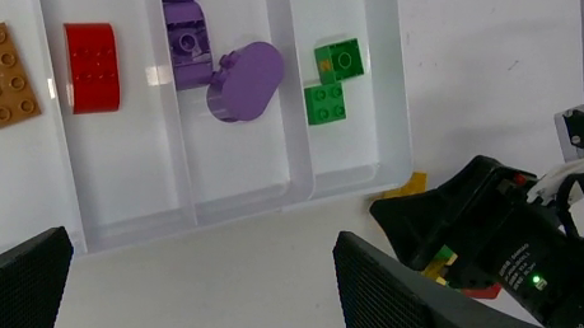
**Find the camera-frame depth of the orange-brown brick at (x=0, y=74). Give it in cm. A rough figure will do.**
Approximately 32 centimetres.

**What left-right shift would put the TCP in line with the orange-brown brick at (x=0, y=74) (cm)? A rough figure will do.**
About 14 centimetres to the left, I think.

